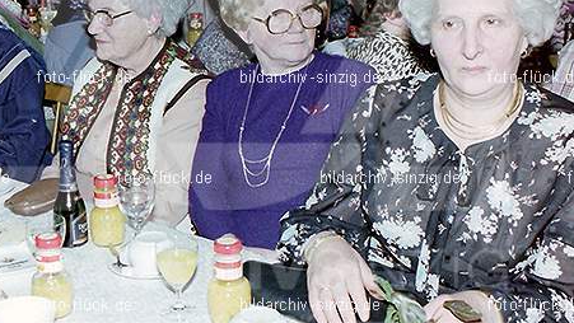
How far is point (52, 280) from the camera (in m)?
1.751
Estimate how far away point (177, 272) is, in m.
1.756
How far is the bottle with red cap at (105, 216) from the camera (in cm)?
210.0
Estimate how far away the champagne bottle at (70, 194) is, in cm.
213.9
